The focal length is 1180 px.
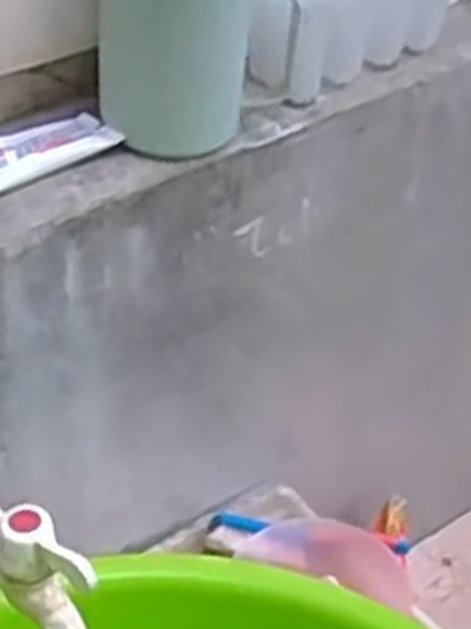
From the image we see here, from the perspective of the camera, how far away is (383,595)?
0.82 m

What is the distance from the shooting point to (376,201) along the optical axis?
832 mm

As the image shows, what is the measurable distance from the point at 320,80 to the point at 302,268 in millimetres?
127

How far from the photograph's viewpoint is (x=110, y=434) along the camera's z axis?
0.77 meters

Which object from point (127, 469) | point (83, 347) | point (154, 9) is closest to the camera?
point (154, 9)

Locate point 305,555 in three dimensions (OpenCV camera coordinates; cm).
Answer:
(5.1, 17.5, 84.3)

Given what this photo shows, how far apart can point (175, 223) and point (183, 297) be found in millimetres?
56

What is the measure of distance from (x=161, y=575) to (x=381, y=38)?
365mm

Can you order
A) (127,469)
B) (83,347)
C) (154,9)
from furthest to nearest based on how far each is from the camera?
(127,469)
(83,347)
(154,9)

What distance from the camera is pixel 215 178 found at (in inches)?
27.83

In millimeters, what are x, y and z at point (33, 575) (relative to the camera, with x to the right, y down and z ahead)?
(-94, 121, 541)

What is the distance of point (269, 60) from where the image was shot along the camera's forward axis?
2.494 feet

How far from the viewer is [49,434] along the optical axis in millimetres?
726

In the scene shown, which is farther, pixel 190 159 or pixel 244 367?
pixel 244 367

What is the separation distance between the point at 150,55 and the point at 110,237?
0.328 feet

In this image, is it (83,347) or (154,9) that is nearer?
(154,9)

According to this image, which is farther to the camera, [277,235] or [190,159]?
[277,235]

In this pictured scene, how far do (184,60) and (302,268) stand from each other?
0.651ft

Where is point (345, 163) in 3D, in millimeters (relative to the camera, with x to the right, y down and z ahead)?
(72, -97, 777)

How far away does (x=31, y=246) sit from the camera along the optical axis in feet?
2.10

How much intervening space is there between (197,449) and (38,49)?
0.29 meters

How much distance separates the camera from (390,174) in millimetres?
827

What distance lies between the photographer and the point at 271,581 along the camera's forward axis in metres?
0.66
